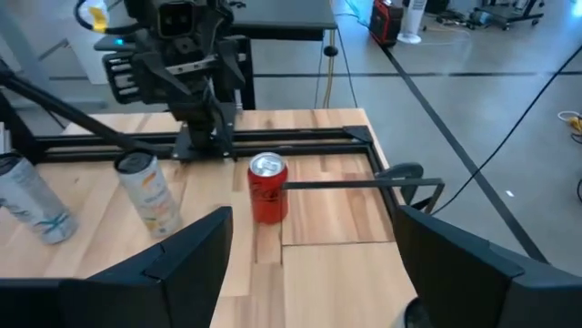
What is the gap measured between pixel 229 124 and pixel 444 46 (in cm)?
347.9

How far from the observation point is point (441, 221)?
0.088m

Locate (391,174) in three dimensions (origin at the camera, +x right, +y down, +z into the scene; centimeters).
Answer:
(20.2, 1.9, 58.4)

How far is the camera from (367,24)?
3.518 m

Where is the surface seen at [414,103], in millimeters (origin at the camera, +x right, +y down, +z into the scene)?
(1038, -508, 2444)

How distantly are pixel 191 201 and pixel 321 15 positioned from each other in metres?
0.737

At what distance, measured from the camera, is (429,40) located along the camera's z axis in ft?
11.305

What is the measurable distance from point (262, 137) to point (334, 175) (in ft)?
0.627

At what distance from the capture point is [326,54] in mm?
1275

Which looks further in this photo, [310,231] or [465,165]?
[465,165]

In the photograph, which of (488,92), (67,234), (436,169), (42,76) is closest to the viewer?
(67,234)

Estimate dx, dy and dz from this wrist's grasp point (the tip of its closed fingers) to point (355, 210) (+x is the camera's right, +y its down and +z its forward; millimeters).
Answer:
(114, 68, 451)

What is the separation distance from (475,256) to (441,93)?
290.0 cm

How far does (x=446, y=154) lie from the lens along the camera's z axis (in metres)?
1.978

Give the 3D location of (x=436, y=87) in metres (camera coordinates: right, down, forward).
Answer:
(1.329, -0.702, 2.659)

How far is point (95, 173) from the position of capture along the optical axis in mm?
613

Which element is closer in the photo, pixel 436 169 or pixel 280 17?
pixel 280 17

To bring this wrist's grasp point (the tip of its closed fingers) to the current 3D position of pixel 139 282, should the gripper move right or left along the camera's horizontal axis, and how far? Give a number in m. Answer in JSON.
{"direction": "left", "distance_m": 0.039}

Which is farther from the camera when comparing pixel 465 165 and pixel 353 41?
pixel 353 41

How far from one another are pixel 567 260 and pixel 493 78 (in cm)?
197.0

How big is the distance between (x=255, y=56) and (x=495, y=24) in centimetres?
324.6

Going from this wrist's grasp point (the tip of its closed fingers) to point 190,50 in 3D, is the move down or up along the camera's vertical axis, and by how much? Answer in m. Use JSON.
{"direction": "up", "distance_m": 0.162}

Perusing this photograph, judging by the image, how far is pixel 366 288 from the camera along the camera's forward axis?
15.98 inches

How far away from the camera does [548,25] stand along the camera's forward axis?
385.7 centimetres

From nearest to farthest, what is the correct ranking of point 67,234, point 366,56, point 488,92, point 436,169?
1. point 67,234
2. point 436,169
3. point 488,92
4. point 366,56

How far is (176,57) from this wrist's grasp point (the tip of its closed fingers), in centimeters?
33.3

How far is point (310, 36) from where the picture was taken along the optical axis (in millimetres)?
937
